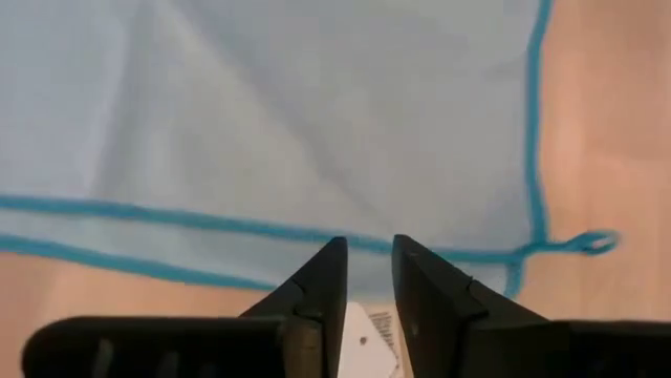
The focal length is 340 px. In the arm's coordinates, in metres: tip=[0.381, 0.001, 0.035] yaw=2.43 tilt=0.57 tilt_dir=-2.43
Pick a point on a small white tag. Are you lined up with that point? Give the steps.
Small white tag: at (369, 338)
Where the gripper would land: (352, 255)
Gap right in the image ≈ 0.007 m
Gap up in the image ≈ -0.036 m
Image right, in the arm's axes = (cos(yaw), sin(yaw)) = (cos(2.43), sin(2.43)) = (-0.757, 0.653)
Image up, in the arm's axes = (-sin(yaw), cos(yaw)) = (-0.653, -0.757)
Move = gap right * image right + gap up * image up = 0.007 * (-0.757, 0.653) + (-0.036) * (-0.653, -0.757) = (0.018, 0.032) m
Goal = tip + move = (0.381, 0.001) + (0.018, 0.032) = (0.399, 0.033) m
Distance to move = sqrt(0.018^2 + 0.032^2) = 0.037 m
Lined up (within 0.02 m)? 0.037 >= 0.02, so no
